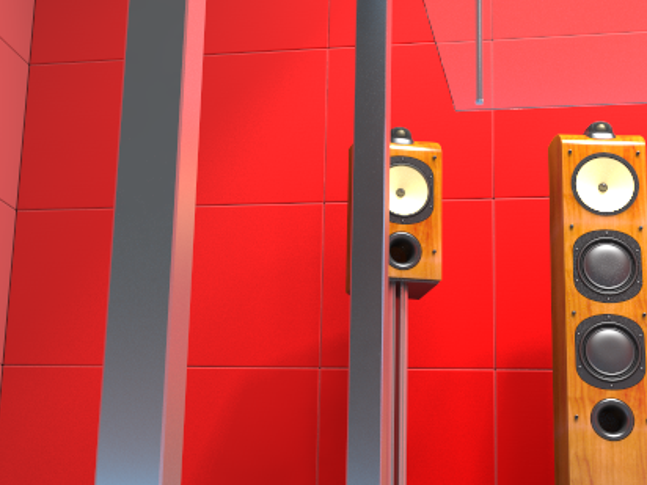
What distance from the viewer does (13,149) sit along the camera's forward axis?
4.38 m

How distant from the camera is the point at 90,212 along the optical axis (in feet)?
14.3

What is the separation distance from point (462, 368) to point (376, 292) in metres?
3.03

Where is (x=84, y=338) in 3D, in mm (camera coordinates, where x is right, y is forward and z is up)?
(-736, 4247, -295)

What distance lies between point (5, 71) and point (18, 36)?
163 mm

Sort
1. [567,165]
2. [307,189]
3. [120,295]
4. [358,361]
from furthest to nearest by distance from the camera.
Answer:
[307,189], [567,165], [358,361], [120,295]

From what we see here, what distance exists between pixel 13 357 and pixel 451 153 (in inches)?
58.3

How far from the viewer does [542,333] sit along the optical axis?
400 cm

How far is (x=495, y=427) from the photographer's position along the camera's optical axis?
3966mm

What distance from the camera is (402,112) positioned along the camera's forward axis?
4.24 m

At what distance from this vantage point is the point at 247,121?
14.2ft

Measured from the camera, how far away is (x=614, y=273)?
3.45 metres

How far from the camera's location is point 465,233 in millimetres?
4113

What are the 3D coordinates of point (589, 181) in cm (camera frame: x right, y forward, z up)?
(66, 353, 15)

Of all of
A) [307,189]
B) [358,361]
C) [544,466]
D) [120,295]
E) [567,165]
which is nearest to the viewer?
[120,295]

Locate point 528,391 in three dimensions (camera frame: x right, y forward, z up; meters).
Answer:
(0.56, 3.97, -0.41)

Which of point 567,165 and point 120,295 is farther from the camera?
point 567,165

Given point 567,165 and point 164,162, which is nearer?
point 164,162

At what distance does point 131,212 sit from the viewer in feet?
1.68

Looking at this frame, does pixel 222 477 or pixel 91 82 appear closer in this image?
pixel 222 477

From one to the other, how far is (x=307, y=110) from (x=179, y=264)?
3806 millimetres

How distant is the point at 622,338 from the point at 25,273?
189 centimetres

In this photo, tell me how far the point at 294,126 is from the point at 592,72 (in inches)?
131
